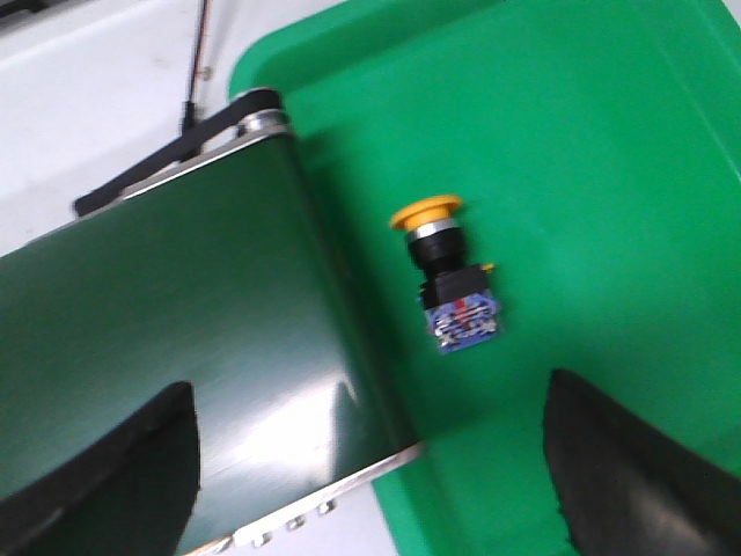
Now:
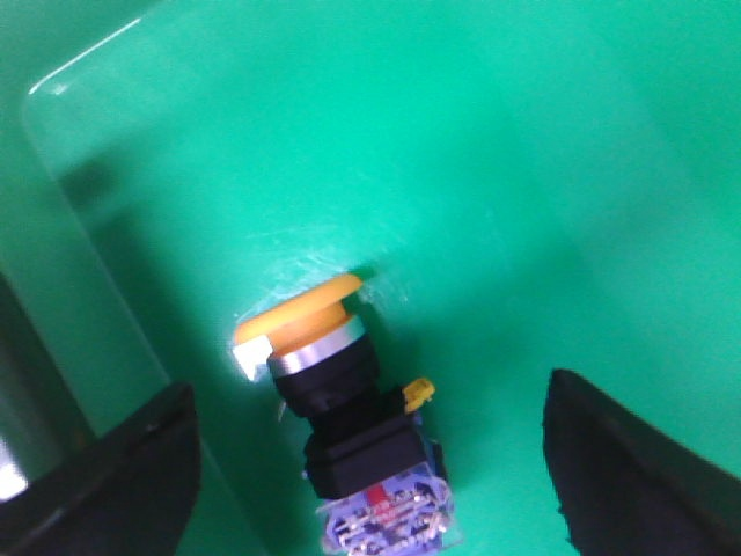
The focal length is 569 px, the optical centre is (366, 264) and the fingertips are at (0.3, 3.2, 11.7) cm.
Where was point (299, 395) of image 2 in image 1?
[421, 250]
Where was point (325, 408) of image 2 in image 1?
[434, 257]
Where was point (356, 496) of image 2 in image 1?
[447, 304]
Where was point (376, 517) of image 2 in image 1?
[457, 316]
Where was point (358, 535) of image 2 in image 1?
[446, 325]
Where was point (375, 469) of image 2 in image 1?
[460, 289]
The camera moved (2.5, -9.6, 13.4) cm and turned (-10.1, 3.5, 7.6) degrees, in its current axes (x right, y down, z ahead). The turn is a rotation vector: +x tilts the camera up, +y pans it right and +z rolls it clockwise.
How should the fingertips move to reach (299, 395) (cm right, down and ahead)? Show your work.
In image 1: (421, 250)
Lens distortion: small
With the camera's turn undone = (421, 250) rotated by (10.1, -3.5, -7.6) degrees = (378, 144)
Disparity in y = 144 - 395 = -251 px
Pixels from centre = 144 - 264 = -120 px
Depth = (focal length * move down - pixels from centre * move ahead) / disparity = (569 * (-9.6) - (-120) * 13.4) / (-251) = (-5462.4 - (-1608)) / (-251) = -3854.4 / (-251) = 15.4 cm
Right of the camera = (x - centre x) * depth / focal length = (299 - 366) * 15.4 / 569 = -1.8 cm
Down from the camera = (y - centre y) * depth / focal length = (395 - 264) * 15.4 / 569 = 3.5 cm
Offset = (right, down, depth) - fingertips = (-1.8, 3.5, 15.4) - (0.3, 3.2, 11.7) = (-2.1, 0.3, 3.7) cm
Between the fingers? no
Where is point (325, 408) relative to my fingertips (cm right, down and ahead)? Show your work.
In image 1: (434, 257)
Lens distortion: small
With the camera's turn undone = (434, 257) rotated by (10.1, -3.5, -7.6) degrees = (392, 149)
Disparity in y = 149 - 408 = -259 px
Pixels from centre = 149 - 264 = -115 px
Depth = (focal length * move down - pixels from centre * move ahead) / disparity = (569 * (-9.6) - (-115) * 13.4) / (-259) = (-5462.4 - (-1541)) / (-259) = -3921.4 / (-259) = 15.1 cm
Right of the camera = (x - centre x) * depth / focal length = (325 - 366) * 15.1 / 569 = -1.1 cm
Down from the camera = (y - centre y) * depth / focal length = (408 - 264) * 15.1 / 569 = 3.8 cm
Offset = (right, down, depth) - fingertips = (-1.1, 3.8, 15.1) - (0.3, 3.2, 11.7) = (-1.4, 0.6, 3.4) cm
Between the fingers? no
